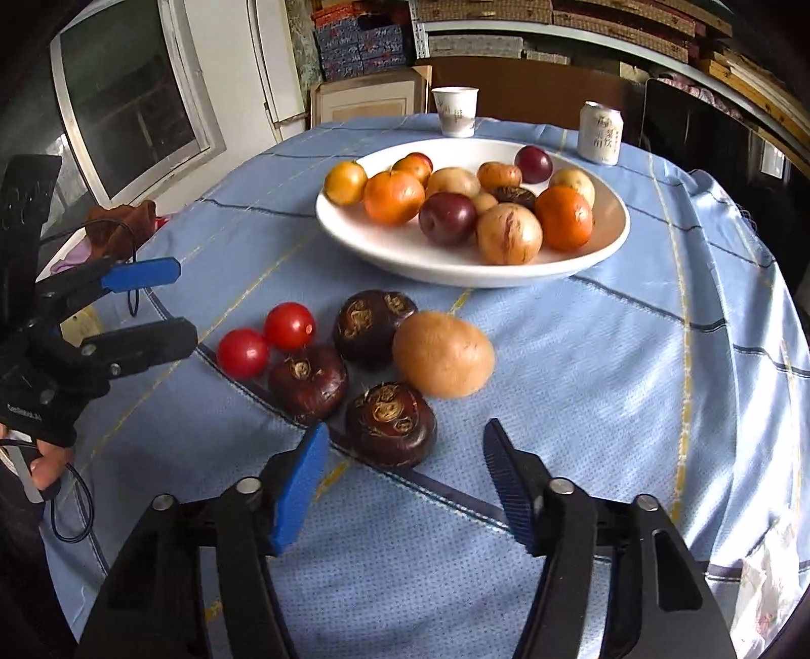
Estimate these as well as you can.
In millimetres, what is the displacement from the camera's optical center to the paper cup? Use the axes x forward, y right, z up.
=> (365, 76, 366)
